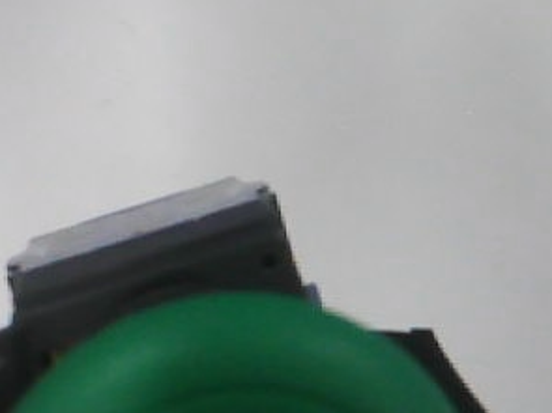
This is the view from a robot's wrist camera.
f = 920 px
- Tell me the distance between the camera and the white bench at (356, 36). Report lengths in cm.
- About 44.5 cm from the camera.
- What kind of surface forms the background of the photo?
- A plain, pale grey-white surface
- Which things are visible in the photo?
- A rounded green object, a dark grey block-like part with a pale top and another dark part at the lower right are visible against a pale surface.
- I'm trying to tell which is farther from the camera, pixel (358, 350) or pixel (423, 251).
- Pixel (423, 251) is the farther one.
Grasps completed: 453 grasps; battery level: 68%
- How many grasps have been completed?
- 453 grasps
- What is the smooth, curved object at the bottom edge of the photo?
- It is a green object with a rounded edge, although its exact identity is unclear.
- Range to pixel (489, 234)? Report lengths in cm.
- Close to 40.8 cm.
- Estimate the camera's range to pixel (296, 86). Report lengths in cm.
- Depth: 42.9 cm.
